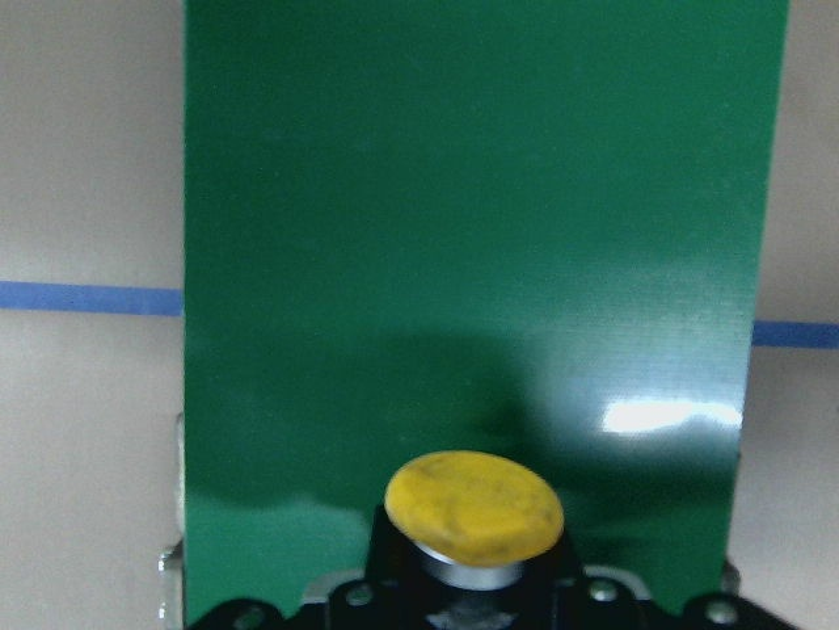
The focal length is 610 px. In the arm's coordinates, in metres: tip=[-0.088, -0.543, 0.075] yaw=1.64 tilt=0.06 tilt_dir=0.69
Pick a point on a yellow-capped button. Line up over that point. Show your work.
Yellow-capped button: pixel (481, 511)
Where the gripper would land: (469, 535)
Offset right in the image ~ 0.000 m
Offset up in the image ~ 0.019 m
Image right, in the arm's axes = (cos(yaw), sin(yaw)) = (cos(1.64), sin(1.64)) = (-0.069, 0.998)
Image up, in the arm's axes = (-sin(yaw), cos(yaw)) = (-0.998, -0.069)
Move = offset right * image right + offset up * image up = 0.000 * (-0.069, 0.998) + 0.019 * (-0.998, -0.069) = (-0.019, -0.001) m
Goal = tip + move = (-0.088, -0.543) + (-0.019, -0.001) = (-0.107, -0.544) m
Distance to move = sqrt((-0.019)**2 + (-0.001)**2) = 0.019 m
Lined up before moving (within 0.02 m)? 0.019 < 0.02, so yes
